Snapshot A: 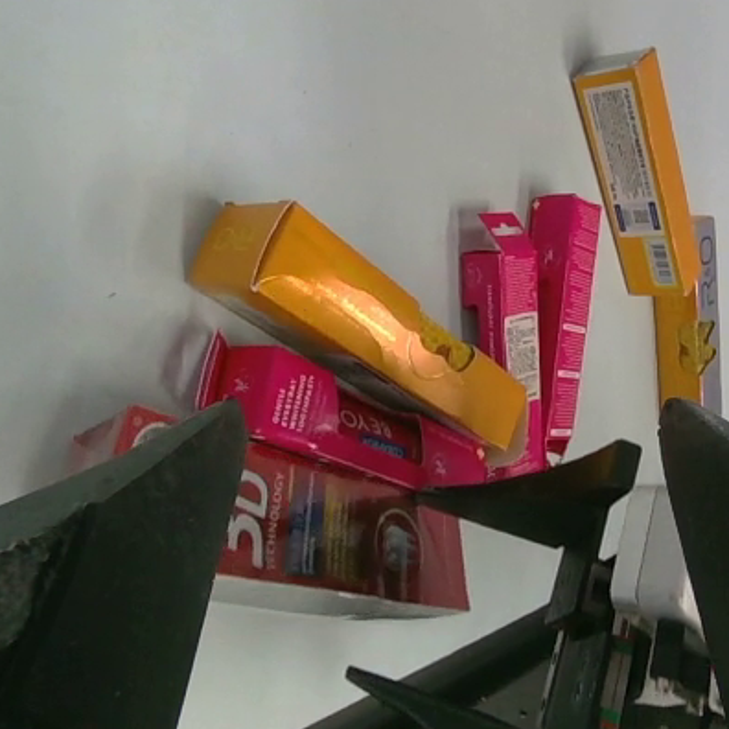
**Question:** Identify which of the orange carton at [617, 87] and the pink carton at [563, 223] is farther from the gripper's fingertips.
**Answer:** the orange carton

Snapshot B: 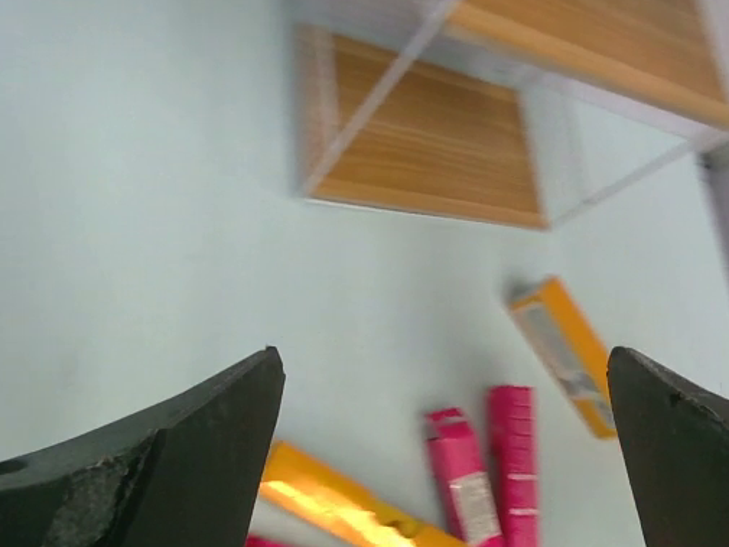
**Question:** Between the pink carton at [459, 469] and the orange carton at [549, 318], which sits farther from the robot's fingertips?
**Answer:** the orange carton

